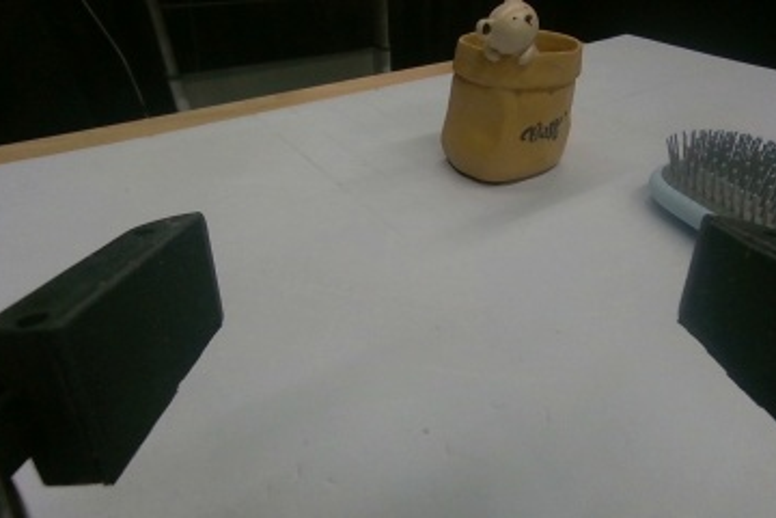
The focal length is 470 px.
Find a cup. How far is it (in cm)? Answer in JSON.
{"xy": [509, 108], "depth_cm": 26.9}
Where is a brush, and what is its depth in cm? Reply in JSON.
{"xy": [768, 191], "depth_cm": 24.0}
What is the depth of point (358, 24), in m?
1.73
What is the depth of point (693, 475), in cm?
14.8
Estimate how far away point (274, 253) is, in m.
0.24
